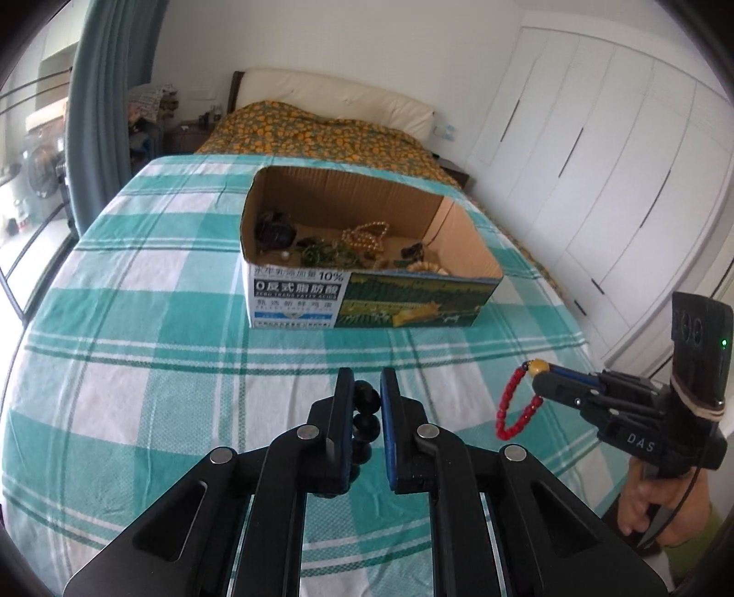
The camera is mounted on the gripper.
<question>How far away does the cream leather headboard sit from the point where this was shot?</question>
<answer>About 177.2 centimeters.</answer>
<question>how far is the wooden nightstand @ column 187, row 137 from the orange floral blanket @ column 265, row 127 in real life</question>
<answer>About 74.6 centimeters.</answer>
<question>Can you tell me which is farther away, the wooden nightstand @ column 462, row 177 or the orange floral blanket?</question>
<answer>The wooden nightstand.</answer>
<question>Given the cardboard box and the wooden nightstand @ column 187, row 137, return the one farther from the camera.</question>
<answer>The wooden nightstand.</answer>
